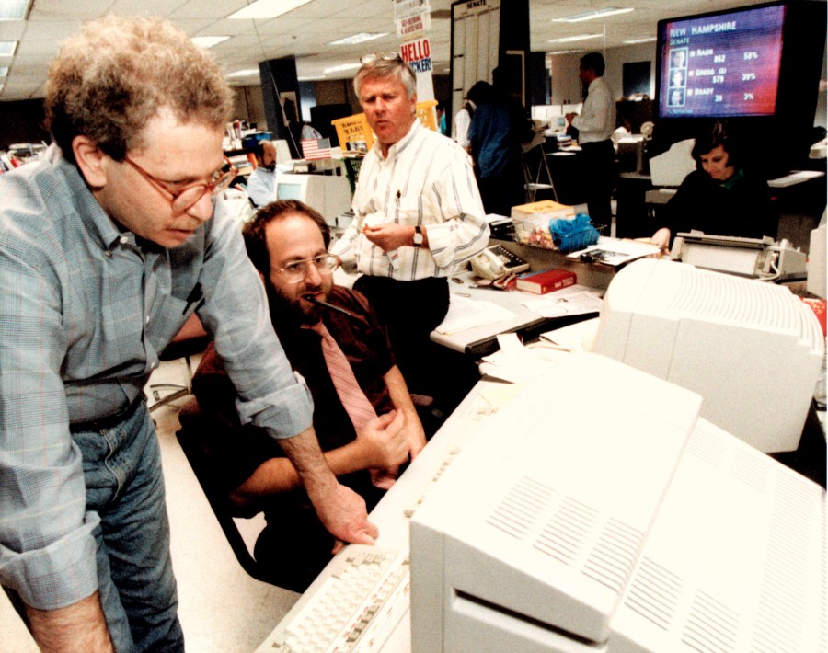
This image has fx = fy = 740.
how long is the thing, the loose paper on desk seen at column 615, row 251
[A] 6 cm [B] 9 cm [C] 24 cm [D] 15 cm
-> [C] 24 cm
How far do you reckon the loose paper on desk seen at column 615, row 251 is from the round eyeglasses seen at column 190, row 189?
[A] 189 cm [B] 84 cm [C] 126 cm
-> [C] 126 cm
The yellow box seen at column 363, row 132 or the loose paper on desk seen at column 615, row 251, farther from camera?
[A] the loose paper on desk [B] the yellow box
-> [B] the yellow box
